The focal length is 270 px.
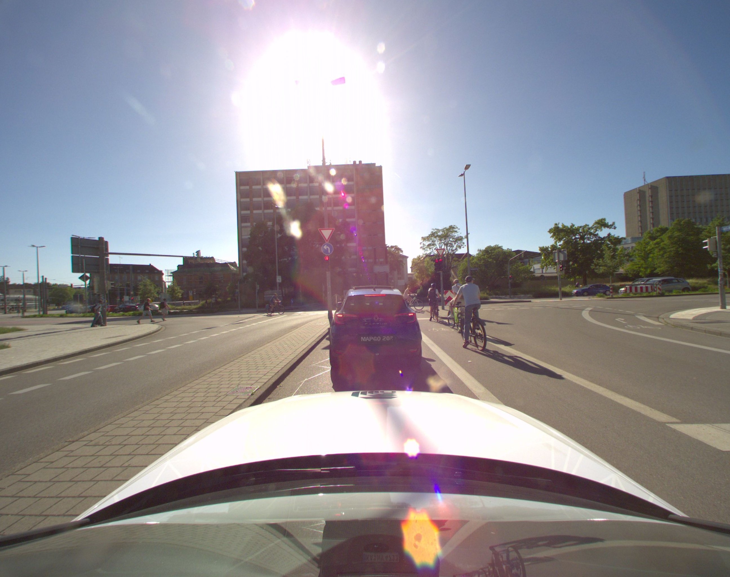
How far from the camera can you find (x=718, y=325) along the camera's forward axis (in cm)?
851

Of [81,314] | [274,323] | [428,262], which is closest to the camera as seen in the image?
[274,323]

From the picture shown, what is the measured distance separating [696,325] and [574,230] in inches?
1760

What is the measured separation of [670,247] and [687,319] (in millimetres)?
56255

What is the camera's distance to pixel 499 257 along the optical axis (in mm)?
42060

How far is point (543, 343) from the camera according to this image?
722 centimetres

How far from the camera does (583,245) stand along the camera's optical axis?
42736mm

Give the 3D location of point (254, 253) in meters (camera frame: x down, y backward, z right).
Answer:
(-6.09, -51.11, -21.67)

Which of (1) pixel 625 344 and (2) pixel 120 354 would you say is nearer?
(1) pixel 625 344

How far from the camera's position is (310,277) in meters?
51.6

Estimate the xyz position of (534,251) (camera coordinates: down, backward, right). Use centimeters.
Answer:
(-905, -7093, 4260)

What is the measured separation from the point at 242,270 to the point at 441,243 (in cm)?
5644

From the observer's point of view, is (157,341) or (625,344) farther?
(157,341)

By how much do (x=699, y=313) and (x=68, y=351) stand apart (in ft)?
75.0

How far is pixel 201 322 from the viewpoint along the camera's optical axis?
18.0 metres

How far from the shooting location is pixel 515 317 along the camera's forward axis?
12.7 metres

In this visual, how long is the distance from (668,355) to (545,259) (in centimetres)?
5344

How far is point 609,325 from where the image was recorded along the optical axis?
9.84 meters

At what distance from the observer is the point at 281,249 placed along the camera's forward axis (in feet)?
167

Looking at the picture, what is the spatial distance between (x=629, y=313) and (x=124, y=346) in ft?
67.5

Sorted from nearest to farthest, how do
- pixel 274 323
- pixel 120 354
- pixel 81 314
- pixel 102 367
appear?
pixel 102 367 < pixel 120 354 < pixel 274 323 < pixel 81 314

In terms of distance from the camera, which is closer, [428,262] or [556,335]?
[556,335]

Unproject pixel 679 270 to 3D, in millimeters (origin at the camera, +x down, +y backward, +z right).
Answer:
(-2668, -45854, 51922)
